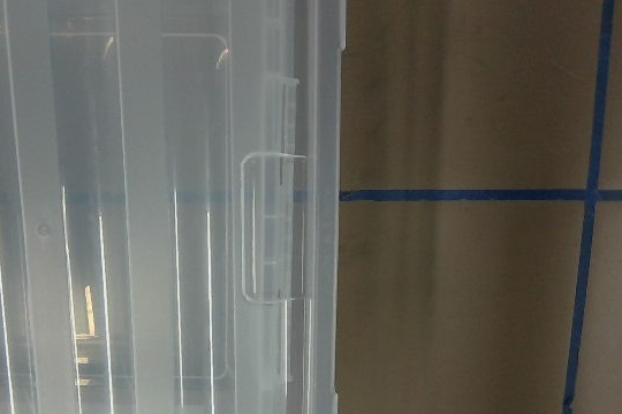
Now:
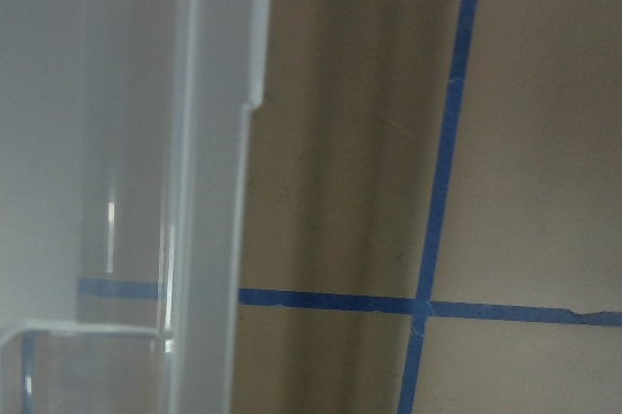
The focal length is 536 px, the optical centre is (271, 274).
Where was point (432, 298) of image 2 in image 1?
[599, 187]
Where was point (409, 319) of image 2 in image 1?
[583, 203]
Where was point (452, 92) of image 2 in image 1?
[602, 43]
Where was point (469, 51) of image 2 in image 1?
[612, 14]
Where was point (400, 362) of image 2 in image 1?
[578, 235]
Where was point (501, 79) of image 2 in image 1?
out of view
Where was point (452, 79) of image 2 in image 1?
[601, 35]
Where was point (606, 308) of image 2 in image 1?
out of view
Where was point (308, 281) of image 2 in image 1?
[510, 182]
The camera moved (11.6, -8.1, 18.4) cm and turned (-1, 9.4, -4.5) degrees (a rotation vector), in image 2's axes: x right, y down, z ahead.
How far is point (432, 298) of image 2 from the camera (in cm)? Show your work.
In image 1: (599, 187)
Lens distortion: small
Without the rotation = (599, 187) rotated by (1, -9.4, 4.5) degrees = (494, 206)
Shift in y = 206 - 298 = -92 px
Pixels from centre = 206 - 274 = -68 px
Depth = (focal length * move down - pixels from centre * move ahead) / shift = (536 * (-8.1) - (-68) * 18.4) / (-92) = (-4341.6 - (-1251.2)) / (-92) = -3090.4 / (-92) = 33.6 cm
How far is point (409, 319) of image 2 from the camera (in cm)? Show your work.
In image 1: (583, 203)
Lens distortion: small
Without the rotation = (583, 203) rotated by (1, -9.4, 4.5) degrees = (480, 219)
Shift in y = 219 - 319 = -100 px
Pixels from centre = 219 - 274 = -55 px
Depth = (focal length * move down - pixels from centre * move ahead) / shift = (536 * (-8.1) - (-55) * 18.4) / (-100) = (-4341.6 - (-1012)) / (-100) = -3329.6 / (-100) = 33.3 cm
